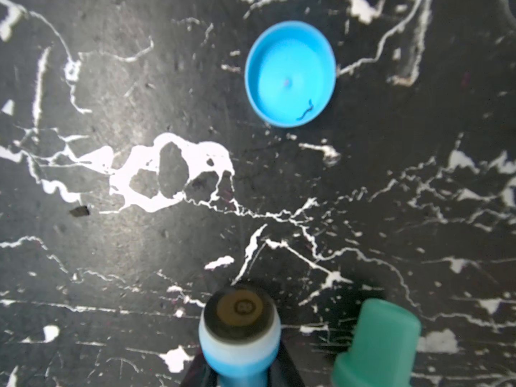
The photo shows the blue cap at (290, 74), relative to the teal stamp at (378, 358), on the left.
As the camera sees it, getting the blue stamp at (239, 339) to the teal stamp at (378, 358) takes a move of 4 cm to the right, 1 cm down and 1 cm forward.
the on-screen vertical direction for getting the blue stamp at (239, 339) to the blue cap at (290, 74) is up
